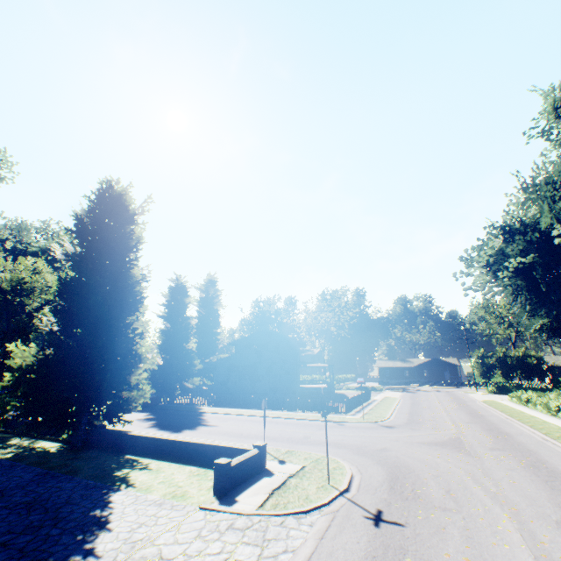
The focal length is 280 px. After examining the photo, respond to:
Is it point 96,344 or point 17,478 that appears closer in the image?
point 17,478

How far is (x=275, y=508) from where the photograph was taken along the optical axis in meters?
7.92

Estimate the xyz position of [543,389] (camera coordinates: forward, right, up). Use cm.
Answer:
(4250, 3991, -1654)

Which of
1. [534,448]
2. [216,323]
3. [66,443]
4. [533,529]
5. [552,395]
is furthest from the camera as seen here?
[216,323]

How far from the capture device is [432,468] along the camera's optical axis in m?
11.3

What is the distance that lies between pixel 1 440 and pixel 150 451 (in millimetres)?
10396

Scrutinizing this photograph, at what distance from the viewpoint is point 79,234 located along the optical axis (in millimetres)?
15805

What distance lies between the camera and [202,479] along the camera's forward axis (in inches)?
406

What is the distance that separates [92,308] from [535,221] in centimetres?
2816

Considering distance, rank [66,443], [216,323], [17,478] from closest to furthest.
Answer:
[17,478]
[66,443]
[216,323]

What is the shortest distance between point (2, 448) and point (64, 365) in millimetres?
5781

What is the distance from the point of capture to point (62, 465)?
469 inches

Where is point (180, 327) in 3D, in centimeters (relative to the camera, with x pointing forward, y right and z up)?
(3606, -1290, -603)

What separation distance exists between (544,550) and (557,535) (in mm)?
1053

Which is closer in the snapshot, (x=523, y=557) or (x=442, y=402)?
(x=523, y=557)

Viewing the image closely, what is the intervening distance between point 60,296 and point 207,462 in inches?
472

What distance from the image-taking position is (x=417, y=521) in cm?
737

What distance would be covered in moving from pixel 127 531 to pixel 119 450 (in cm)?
838

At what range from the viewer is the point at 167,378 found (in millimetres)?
32469

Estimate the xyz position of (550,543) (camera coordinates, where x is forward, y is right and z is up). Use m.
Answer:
(6.47, 6.22, -6.06)

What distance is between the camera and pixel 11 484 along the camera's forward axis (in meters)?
10.0

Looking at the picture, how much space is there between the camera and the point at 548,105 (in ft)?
58.5
